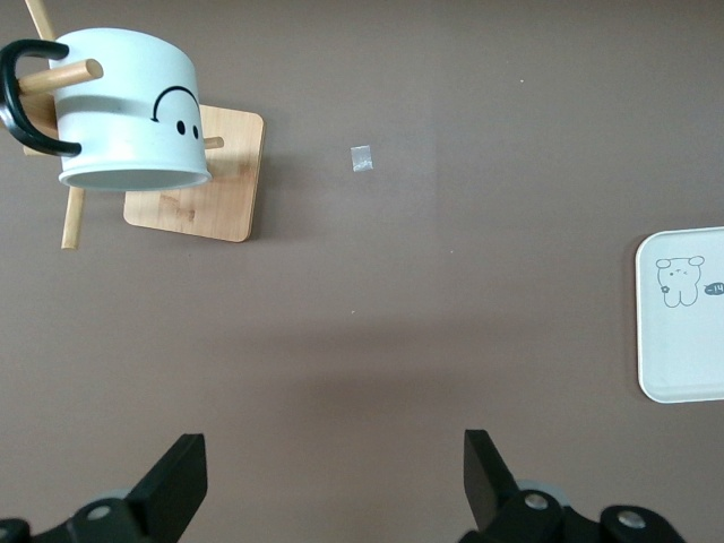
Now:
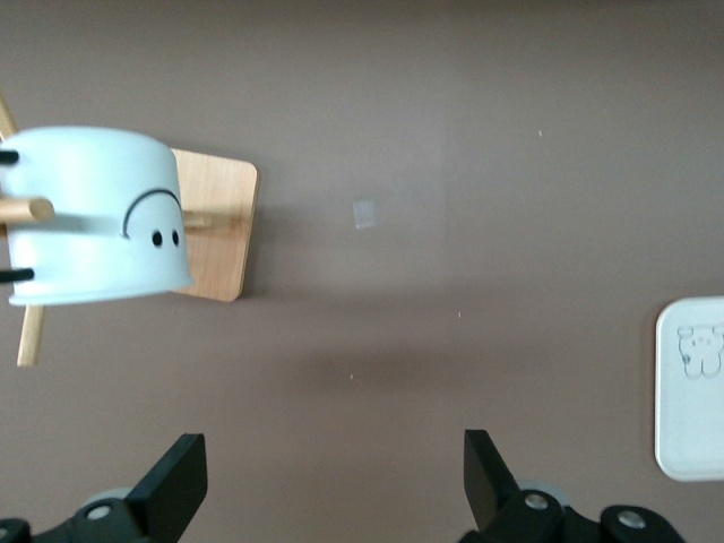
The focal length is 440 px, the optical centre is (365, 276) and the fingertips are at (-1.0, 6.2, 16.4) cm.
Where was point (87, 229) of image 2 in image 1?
[124, 110]
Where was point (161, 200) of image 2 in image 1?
[184, 97]
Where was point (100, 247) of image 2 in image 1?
[134, 126]
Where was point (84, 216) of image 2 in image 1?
[122, 99]
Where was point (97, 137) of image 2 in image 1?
[134, 37]
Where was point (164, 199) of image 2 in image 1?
[187, 97]
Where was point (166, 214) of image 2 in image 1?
[188, 110]
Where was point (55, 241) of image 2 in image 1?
[98, 119]
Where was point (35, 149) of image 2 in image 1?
[82, 42]
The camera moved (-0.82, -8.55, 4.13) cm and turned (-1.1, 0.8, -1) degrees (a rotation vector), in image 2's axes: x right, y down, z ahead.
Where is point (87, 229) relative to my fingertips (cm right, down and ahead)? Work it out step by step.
In image 1: (124, 110)
Lens distortion: small
With the camera's turn undone = (124, 110) rotated by (1.1, -0.8, 1) degrees = (117, 95)
Disparity in y = 95 - 229 = -134 px
Pixels from centre = 95 - 276 = -181 px
Depth = (focal length × move down - pixels from centre × move ahead) / disparity = (440 × (-8.55) - (-181) × 4.13) / (-134) = (-3762 - (-747.53)) / (-134) = -3014.47 / (-134) = 22.5 cm
Right of the camera ≈ -14.4 cm
Down from the camera ≈ -2.4 cm
Offset = (right, down, depth) - fingertips = (-14.4, -2.4, 22.5) - (-1.0, 6.2, 16.4) = (-13.4, -8.6, 6.1) cm
Between the fingers? no
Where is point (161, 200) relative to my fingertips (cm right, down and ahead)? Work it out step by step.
In image 1: (184, 97)
Lens distortion: small
With the camera's turn undone = (184, 97) rotated by (1.1, -0.8, 1) degrees = (179, 83)
Disparity in y = 83 - 200 = -117 px
Pixels from centre = 83 - 276 = -193 px
Depth = (focal length × move down - pixels from centre × move ahead) / disparity = (440 × (-8.55) - (-193) × 4.13) / (-117) = (-3762 - (-797.09)) / (-117) = -2964.91 / (-117) = 25.3 cm
Right of the camera ≈ -11.9 cm
Down from the camera ≈ -4.4 cm
Offset = (right, down, depth) - fingertips = (-11.9, -4.4, 25.3) - (-1.0, 6.2, 16.4) = (-10.9, -10.6, 8.9) cm
Between the fingers? no
